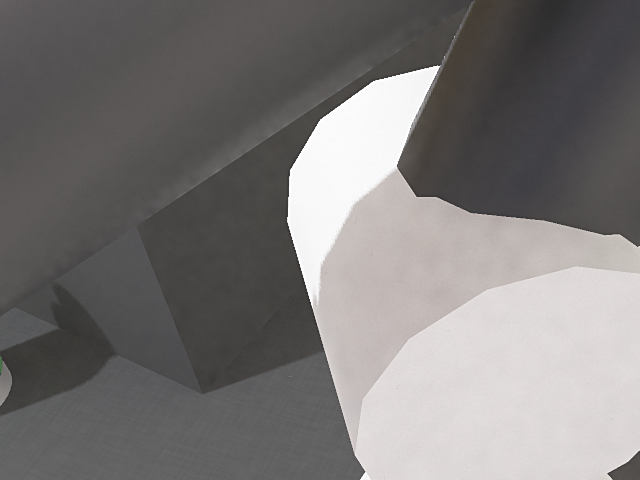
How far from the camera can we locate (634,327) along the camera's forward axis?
0.220 meters

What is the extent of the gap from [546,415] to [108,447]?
322 millimetres

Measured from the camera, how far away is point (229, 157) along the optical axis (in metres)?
0.163

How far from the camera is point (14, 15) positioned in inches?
4.98

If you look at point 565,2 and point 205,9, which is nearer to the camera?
point 205,9

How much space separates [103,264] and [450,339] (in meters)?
0.306

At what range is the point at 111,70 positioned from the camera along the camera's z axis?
13.2cm

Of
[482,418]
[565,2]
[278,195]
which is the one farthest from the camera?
[278,195]

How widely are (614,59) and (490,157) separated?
39mm

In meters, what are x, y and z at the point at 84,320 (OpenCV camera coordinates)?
(-0.152, 0.052, 0.541)

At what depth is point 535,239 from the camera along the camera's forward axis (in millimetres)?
211

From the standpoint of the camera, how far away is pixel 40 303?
56.6 centimetres

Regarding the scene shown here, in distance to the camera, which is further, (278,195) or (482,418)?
(278,195)

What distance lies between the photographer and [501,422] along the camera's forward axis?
23.3cm

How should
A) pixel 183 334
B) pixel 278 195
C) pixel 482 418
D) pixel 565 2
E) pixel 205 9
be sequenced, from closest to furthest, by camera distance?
pixel 205 9, pixel 565 2, pixel 482 418, pixel 183 334, pixel 278 195

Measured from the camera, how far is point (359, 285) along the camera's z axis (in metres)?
0.233

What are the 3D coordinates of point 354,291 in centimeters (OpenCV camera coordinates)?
(1.0, 1.4, 23.5)

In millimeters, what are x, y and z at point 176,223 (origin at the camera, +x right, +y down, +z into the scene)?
(-77, -9, 448)

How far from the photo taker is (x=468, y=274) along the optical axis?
8.12 inches

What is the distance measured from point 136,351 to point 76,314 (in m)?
0.051
